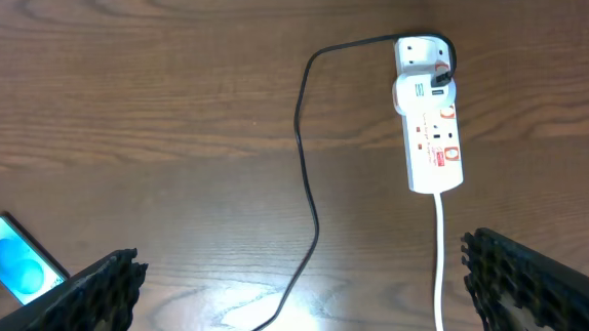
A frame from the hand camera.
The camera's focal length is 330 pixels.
<question>Is the socket at (431, 125) at a distance of less than 30 cm from the tips of the gripper fingers? Reply YES or NO.</question>
<answer>NO</answer>
